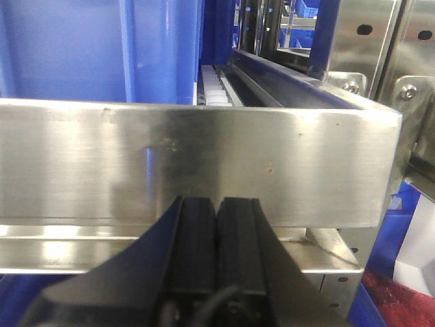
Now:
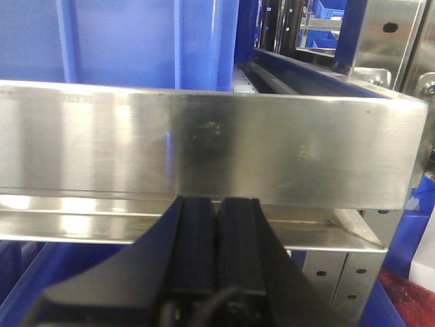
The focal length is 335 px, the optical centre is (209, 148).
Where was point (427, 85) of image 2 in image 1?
[404, 89]
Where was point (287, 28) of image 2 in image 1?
[268, 28]
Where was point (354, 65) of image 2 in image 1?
[328, 69]
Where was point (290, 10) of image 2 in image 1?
[270, 10]
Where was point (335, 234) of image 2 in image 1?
[310, 252]
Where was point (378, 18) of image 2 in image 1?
[351, 20]
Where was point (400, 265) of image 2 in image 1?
[384, 265]
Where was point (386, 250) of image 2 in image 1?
[363, 270]
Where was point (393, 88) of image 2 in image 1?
[368, 93]
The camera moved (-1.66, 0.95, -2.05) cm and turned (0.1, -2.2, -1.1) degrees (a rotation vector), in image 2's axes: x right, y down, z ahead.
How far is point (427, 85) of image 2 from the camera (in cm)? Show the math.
In image 1: (404, 89)
Lens distortion: small
Corrected for the turn = (404, 89) rotated by (-0.1, 2.2, 1.1) degrees = (423, 92)
Disparity in y = 92 - 85 = 7 px, too small to triangulate
Depth ≈ 28.8 cm
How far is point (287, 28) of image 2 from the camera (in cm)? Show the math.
In image 1: (268, 28)
Lens distortion: small
Corrected for the turn = (268, 28) rotated by (-0.1, 2.2, 1.1) degrees = (284, 29)
Disparity in x = 284 - 287 = -3 px, too small to triangulate
Depth ≈ 92.7 cm
